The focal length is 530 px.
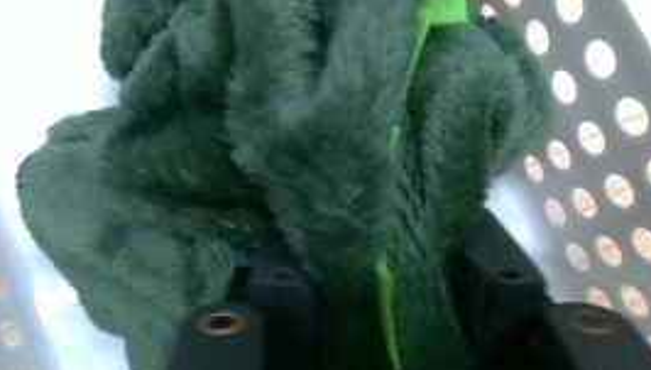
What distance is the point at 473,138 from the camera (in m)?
0.080

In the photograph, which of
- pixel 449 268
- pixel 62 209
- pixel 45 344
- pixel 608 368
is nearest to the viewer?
pixel 608 368

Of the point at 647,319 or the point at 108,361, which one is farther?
the point at 108,361

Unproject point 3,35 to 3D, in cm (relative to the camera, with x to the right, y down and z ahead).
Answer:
(-10.5, -4.9, 17.3)

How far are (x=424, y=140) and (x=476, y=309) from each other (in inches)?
1.02

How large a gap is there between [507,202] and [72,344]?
0.140 metres

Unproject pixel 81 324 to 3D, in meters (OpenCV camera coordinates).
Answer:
(-0.073, 0.042, 0.156)

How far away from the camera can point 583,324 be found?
0.230 feet

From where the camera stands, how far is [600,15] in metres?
0.112

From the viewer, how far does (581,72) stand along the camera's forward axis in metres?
0.124

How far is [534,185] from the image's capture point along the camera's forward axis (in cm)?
16.0

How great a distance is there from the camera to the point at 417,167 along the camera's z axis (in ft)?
0.265

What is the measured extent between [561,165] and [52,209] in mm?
130

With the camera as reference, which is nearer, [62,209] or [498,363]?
[498,363]

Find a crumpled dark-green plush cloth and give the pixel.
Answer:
(326, 135)

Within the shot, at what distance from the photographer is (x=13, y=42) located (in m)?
0.173

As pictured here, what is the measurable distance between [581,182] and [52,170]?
0.436ft

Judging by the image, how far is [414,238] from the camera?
7.9 centimetres
